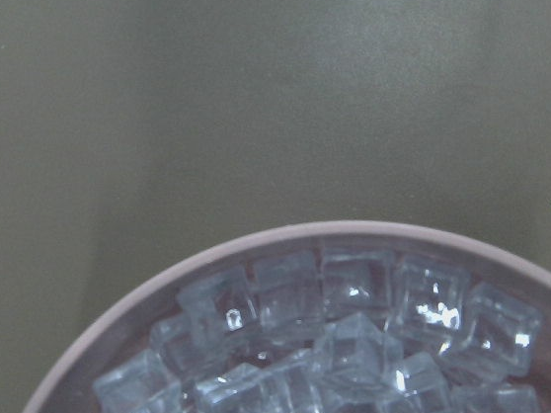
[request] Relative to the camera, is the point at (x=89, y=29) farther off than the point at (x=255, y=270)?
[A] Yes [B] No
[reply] [A] Yes
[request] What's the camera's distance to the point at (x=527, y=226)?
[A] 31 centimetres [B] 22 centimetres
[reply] [B] 22 centimetres
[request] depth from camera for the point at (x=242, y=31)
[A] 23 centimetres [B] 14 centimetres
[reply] [A] 23 centimetres
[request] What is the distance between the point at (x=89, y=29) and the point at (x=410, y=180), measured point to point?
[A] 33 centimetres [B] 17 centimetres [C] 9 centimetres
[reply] [B] 17 centimetres
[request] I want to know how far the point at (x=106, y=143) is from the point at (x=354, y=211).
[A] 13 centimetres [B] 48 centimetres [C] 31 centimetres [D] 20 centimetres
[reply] [A] 13 centimetres
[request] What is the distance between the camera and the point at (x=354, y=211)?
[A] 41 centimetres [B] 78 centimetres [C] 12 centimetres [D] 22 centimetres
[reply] [D] 22 centimetres
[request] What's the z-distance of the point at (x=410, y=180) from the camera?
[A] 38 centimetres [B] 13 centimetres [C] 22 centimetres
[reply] [C] 22 centimetres
